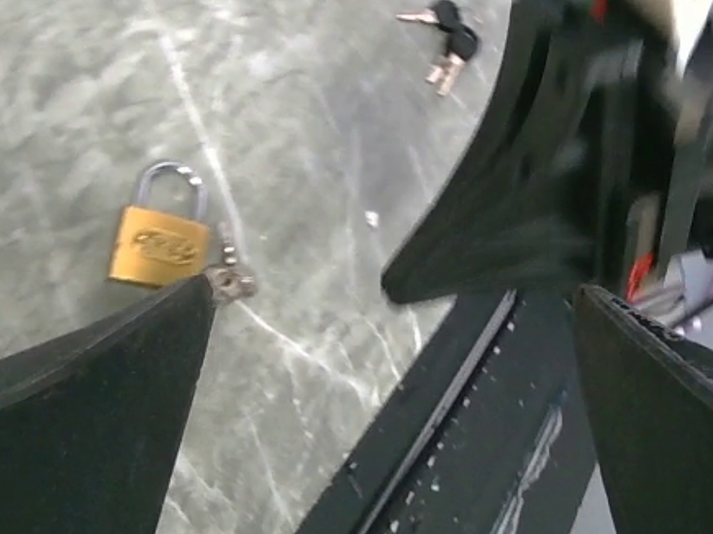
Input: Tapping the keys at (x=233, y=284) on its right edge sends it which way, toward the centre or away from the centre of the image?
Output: away from the centre
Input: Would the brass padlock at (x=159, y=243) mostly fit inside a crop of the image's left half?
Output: yes
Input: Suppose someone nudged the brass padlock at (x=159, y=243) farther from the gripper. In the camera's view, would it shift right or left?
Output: left
